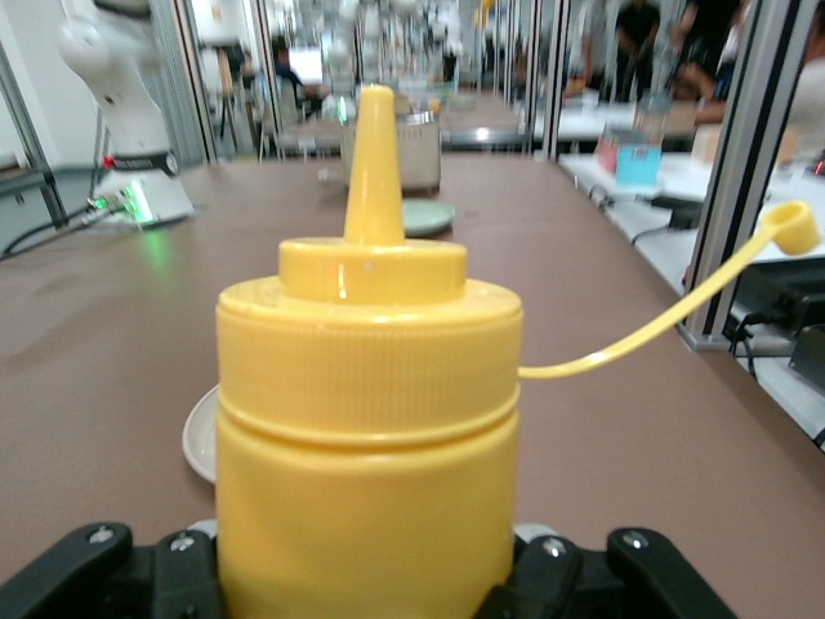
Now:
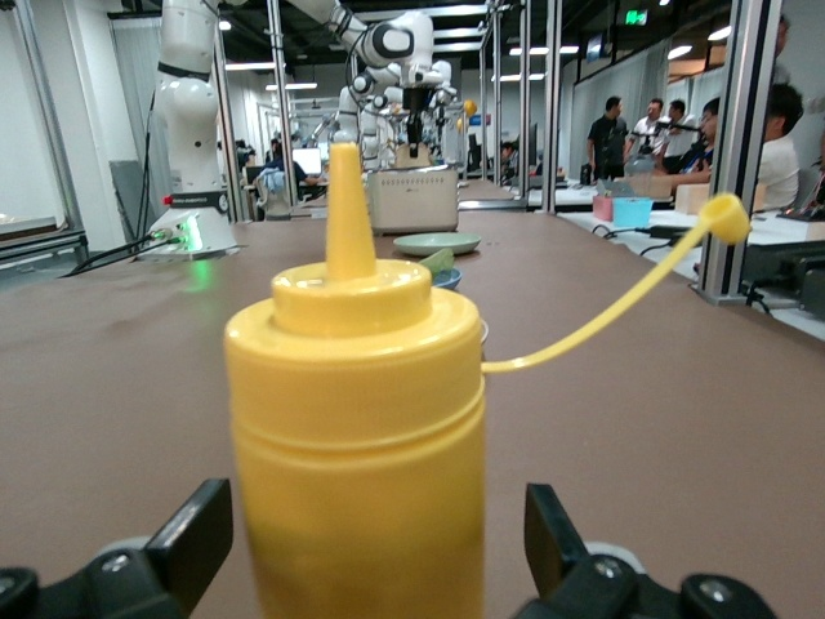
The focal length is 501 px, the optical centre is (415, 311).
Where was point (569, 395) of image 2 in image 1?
hidden
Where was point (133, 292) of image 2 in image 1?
[57, 290]
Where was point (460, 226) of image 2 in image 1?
[444, 182]
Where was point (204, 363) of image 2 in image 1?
[84, 439]
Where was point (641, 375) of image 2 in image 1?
[567, 501]
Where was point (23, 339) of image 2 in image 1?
out of view
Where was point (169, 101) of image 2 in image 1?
[92, 48]
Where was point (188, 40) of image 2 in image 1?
out of view
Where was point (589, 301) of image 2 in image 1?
[549, 336]
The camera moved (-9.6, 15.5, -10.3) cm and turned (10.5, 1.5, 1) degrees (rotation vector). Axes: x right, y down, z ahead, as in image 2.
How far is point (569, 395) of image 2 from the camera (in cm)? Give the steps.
Match in image 1: hidden, so can't triangulate
Depth by eye ≈ 42.9 cm
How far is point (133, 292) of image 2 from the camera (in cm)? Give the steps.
Match in image 1: (57, 290)
Lens distortion: small
With the camera's turn undone = (57, 290) rotated by (-10.5, -1.5, -1) degrees = (33, 389)
Parallax in x = 33 - 133 = -100 px
Pixels from centre = 33 - 415 = -382 px
Depth = (focal length * move right - pixels from centre * move ahead) / parallax = (501 * (-9.6) - (-382) * (-10.3)) / (-100) = (-4809.6 - 3934.6) / (-100) = -8744.2 / (-100) = 87.4 cm
